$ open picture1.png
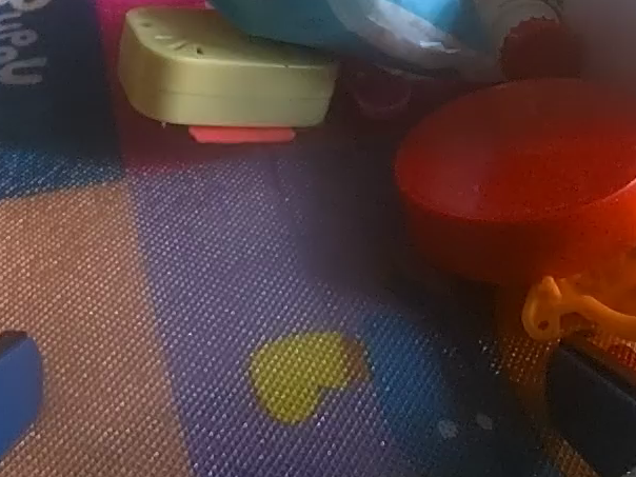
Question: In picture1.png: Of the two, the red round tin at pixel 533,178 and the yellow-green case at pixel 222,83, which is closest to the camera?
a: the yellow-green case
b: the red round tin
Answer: b

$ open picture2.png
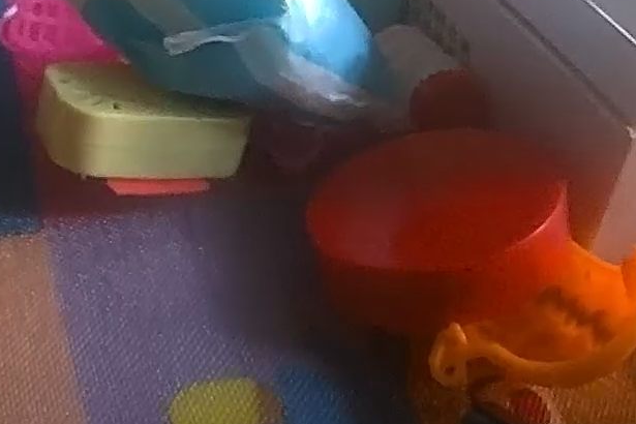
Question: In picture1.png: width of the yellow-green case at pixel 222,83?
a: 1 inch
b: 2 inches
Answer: a

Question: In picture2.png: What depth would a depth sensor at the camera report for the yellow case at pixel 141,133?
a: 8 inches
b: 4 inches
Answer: a

